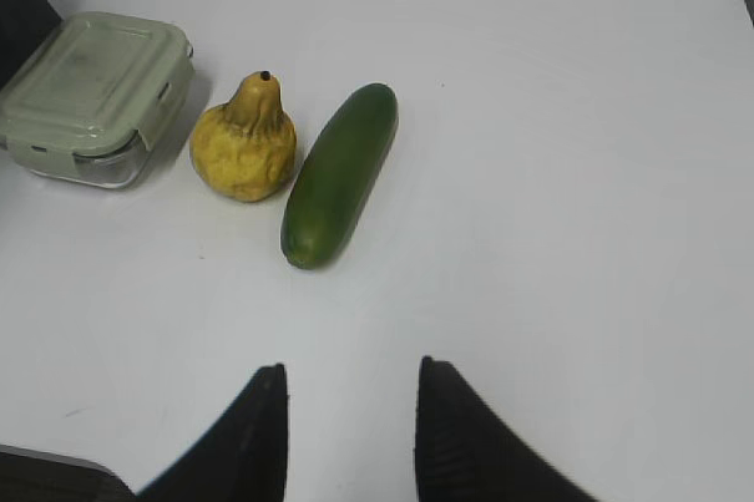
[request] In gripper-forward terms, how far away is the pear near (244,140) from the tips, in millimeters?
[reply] Around 297 millimeters.
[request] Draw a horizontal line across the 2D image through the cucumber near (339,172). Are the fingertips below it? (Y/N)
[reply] Y.
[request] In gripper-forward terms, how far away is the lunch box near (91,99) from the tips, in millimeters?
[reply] Around 320 millimeters.
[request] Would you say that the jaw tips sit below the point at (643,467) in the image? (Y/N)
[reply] N.
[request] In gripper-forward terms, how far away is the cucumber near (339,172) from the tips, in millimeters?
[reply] Around 299 millimeters.
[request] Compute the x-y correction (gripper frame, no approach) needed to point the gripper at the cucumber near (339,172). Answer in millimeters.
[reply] Left 3 millimeters, down 32 millimeters.
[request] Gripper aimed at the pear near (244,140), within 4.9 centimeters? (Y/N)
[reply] N.
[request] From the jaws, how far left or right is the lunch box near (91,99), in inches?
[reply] Left 6.5 inches.
